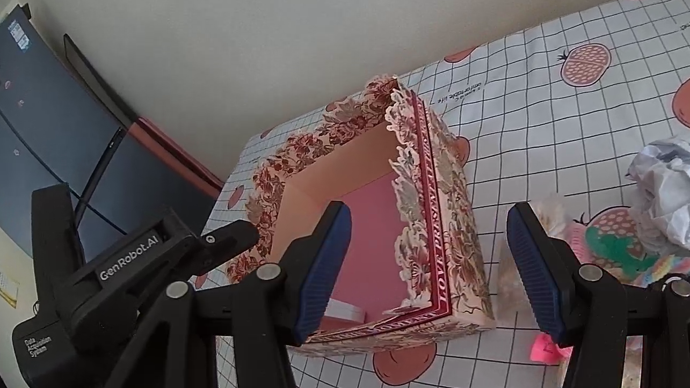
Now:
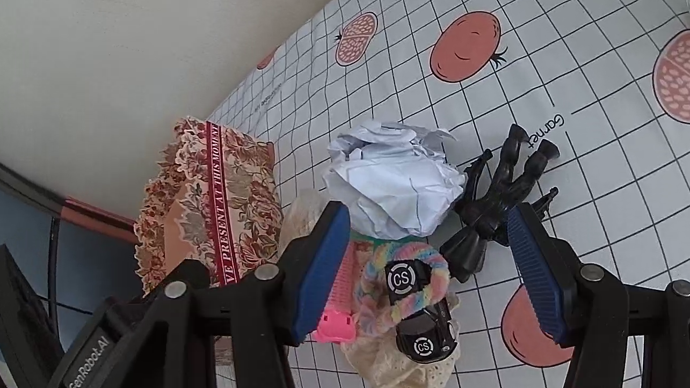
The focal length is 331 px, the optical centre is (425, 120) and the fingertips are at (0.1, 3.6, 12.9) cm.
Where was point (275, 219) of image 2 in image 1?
[469, 217]
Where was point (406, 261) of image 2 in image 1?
[679, 275]
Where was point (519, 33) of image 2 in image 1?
out of view
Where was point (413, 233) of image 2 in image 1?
out of view
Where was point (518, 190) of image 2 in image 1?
out of view
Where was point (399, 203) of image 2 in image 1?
out of view
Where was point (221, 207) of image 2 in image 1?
[432, 187]
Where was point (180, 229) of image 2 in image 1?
[397, 196]
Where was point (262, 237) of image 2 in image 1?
[464, 233]
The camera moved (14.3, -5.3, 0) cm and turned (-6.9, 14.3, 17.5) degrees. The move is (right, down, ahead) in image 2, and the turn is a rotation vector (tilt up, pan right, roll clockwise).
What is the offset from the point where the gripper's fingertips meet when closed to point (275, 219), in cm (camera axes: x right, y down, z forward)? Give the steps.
In image 1: (469, 217)
Lens distortion: too large to triangulate
Estimated depth ~ 30.9 cm
Right of the camera ~ -15.7 cm
Down from the camera ~ 10.3 cm
From the fingertips = (right, down, depth) - fingertips = (-15.7, 10.3, 30.9) - (0.1, 3.6, 12.9) = (-15.8, 6.7, 18.0) cm
Between the fingers? no
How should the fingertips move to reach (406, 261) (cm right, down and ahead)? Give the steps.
In image 1: (679, 275)
Lens distortion: too large to triangulate
Estimated depth ~ 18.2 cm
Right of the camera ~ -1.1 cm
Down from the camera ~ 8.3 cm
From the fingertips = (right, down, depth) - fingertips = (-1.1, 8.3, 18.2) - (0.1, 3.6, 12.9) = (-1.2, 4.7, 5.3) cm
Between the fingers? no
